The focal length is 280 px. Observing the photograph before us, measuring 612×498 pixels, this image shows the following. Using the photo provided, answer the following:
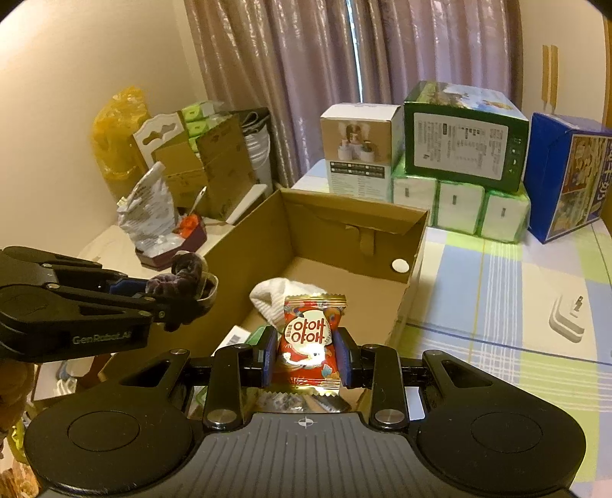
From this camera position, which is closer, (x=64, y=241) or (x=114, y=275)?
(x=114, y=275)

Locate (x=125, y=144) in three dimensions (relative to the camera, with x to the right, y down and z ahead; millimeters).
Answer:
(-882, -593, 1117)

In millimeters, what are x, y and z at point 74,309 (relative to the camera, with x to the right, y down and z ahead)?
(-105, 20, 98)

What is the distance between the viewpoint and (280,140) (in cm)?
157.4

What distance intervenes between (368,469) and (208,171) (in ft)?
3.940

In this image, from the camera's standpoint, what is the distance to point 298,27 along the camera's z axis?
111.0 centimetres

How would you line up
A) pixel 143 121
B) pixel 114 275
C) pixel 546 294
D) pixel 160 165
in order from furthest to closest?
pixel 143 121 > pixel 160 165 > pixel 546 294 > pixel 114 275

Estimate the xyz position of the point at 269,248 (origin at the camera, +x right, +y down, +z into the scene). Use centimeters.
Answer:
(-5.2, -2.5, 41.3)

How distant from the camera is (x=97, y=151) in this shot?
3.665 feet

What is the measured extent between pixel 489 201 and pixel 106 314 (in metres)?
0.508

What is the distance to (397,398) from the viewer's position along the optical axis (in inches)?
2.50

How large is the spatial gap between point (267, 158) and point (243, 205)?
1.442 ft

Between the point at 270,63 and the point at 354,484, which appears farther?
the point at 270,63

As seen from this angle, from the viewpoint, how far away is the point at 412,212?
318 mm

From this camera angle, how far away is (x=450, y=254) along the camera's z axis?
1.414 ft

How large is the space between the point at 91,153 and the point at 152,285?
5.042 feet

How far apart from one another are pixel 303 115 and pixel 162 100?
35.90 inches

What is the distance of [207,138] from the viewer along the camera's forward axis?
1.053 meters

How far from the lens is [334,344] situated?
13.0cm

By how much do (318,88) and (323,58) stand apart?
18.4cm

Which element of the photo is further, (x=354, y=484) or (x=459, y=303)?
(x=459, y=303)

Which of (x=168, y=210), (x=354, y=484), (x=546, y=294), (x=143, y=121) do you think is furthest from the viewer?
(x=143, y=121)

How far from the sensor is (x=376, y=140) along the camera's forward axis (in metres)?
0.460
